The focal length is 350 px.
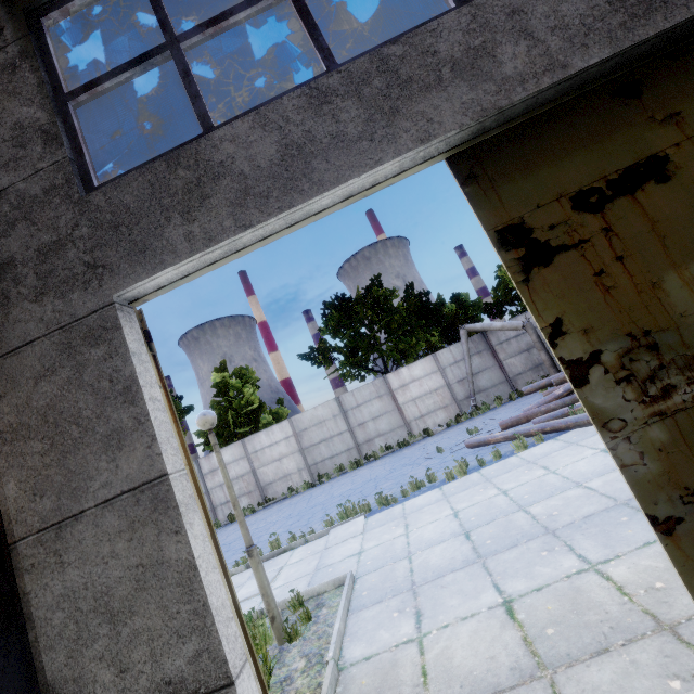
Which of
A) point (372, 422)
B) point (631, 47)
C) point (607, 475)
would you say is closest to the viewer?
point (631, 47)

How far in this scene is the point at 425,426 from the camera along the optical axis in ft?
60.2

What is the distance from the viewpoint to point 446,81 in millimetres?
2535

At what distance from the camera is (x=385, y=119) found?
2551mm

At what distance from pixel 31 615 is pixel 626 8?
19.2 ft

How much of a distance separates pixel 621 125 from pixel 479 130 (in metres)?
1.03

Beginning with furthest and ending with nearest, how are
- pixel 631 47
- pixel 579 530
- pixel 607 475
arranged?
pixel 607 475 > pixel 579 530 > pixel 631 47

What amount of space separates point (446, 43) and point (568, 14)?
0.87 m

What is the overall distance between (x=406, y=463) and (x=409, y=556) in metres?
7.72

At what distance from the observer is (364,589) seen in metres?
5.32

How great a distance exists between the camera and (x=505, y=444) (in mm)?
9875

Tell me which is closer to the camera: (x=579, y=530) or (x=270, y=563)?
(x=579, y=530)

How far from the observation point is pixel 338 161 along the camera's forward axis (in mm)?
2547

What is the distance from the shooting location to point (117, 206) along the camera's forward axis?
272 cm

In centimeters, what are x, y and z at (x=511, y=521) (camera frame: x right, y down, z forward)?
(257, 272, 542)

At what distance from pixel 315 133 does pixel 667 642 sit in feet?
15.2

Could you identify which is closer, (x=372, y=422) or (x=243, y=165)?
(x=243, y=165)

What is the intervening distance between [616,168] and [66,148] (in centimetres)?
431

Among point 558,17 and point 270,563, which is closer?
point 558,17

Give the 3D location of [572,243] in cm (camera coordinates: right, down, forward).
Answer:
(160, -74, 247)

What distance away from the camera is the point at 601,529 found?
4246 millimetres

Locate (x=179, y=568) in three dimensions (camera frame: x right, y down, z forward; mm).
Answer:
(-1090, 1443, 2258)

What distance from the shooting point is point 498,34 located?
254 centimetres
